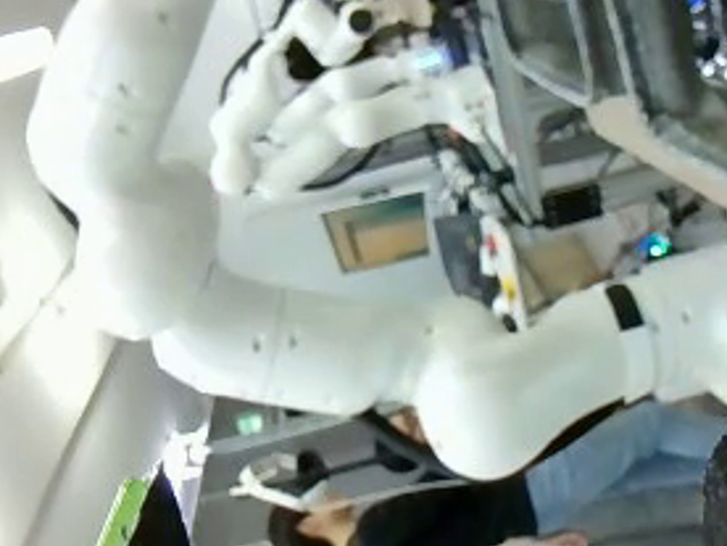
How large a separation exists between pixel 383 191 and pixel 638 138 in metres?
2.84

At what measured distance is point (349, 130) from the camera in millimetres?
2467

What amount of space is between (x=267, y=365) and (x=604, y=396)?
1.016 ft

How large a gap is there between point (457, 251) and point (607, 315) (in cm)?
233.2

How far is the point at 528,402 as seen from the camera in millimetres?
829

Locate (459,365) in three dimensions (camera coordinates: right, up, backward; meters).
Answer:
(0.082, -0.080, -0.827)

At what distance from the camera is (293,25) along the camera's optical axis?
2.49 m

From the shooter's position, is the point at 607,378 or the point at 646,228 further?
the point at 646,228

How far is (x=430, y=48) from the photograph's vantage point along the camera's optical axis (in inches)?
101.82

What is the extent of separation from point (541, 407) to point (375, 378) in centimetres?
14.9

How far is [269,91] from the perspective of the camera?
2.53 m

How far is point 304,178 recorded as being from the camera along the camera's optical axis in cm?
252.4

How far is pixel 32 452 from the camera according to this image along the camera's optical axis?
150.27 inches

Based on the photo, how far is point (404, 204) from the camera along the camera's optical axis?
3.92 m

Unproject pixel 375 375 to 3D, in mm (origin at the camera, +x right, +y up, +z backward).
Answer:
(10, -91, -853)

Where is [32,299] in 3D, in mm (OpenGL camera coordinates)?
(-1578, -134, -4420)

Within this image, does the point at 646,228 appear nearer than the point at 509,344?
No

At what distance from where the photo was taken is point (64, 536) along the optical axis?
3.84m

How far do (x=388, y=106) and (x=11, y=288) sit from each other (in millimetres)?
2443

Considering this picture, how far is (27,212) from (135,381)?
131.5cm
